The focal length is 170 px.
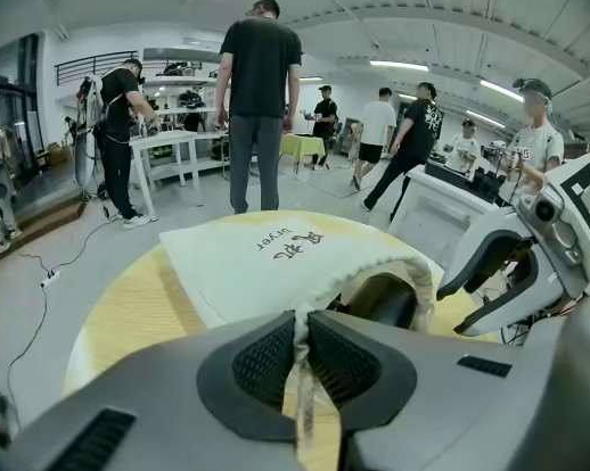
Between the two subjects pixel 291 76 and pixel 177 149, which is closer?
pixel 291 76

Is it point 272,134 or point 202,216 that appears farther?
point 202,216

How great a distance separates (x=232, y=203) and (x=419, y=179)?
1.283m

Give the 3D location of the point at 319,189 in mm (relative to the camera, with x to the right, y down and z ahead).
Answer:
(389, -737, 2661)

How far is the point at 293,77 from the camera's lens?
0.943 meters

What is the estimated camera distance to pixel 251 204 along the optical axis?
1.978 m

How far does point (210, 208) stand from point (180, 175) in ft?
2.884

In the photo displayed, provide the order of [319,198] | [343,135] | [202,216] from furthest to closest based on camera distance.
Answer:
[343,135], [319,198], [202,216]

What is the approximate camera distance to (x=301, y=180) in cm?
287.9

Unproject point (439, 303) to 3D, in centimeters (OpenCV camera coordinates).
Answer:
(25.2, 12.2, 23.8)

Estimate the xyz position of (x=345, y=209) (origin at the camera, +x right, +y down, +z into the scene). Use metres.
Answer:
(0.675, -0.342, 2.219)

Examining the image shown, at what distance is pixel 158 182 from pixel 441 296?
10.355ft

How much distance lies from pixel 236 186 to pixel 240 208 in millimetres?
204

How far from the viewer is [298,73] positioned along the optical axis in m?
0.937

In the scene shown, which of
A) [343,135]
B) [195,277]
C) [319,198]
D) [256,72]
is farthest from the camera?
[343,135]

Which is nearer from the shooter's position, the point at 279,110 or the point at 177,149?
the point at 279,110

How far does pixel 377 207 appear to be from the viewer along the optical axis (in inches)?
96.18

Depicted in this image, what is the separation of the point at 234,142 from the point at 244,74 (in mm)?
448

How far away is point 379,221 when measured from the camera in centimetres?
210.7

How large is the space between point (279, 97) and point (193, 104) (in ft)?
5.911

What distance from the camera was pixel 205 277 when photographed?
16.3cm

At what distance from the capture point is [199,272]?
0.542 feet

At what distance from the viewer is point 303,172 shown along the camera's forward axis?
10.781 feet
